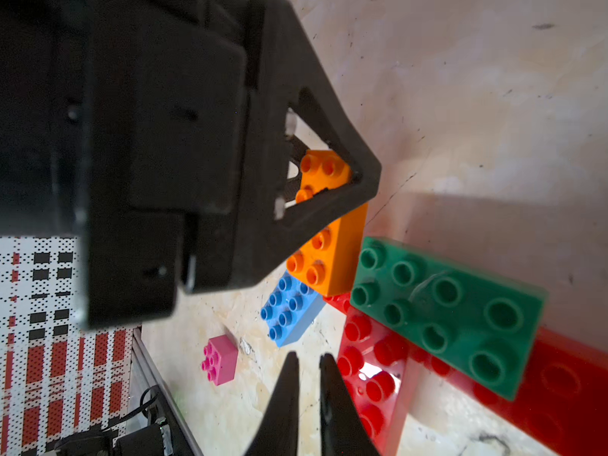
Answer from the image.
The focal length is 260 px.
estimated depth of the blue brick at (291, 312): 180 mm
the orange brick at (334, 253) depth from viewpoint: 122 mm
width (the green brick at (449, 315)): 30 mm
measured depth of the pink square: 255 mm
